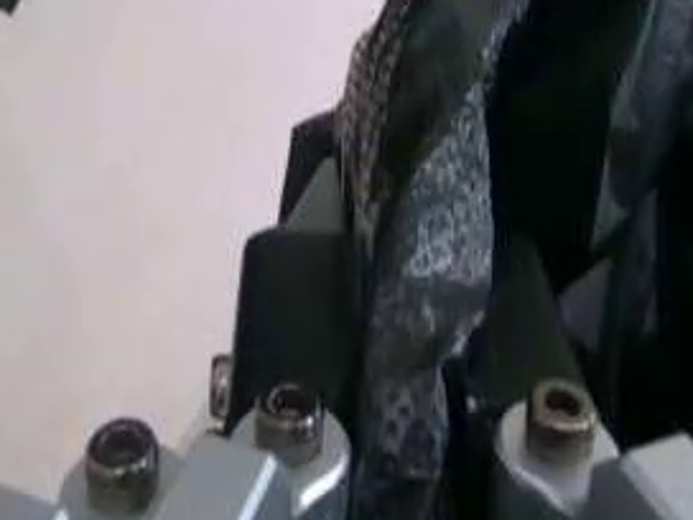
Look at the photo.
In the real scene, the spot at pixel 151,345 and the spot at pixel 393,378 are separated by 27.3in, point to point.
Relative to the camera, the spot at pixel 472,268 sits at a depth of 4.0in.
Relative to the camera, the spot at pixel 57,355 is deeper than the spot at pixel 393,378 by 22.9in.
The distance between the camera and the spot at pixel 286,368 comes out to 4.0in.
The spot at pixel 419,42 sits 4.3in from the camera.
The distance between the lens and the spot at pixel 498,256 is 4.6in.
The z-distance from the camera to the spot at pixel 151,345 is 30.0in.
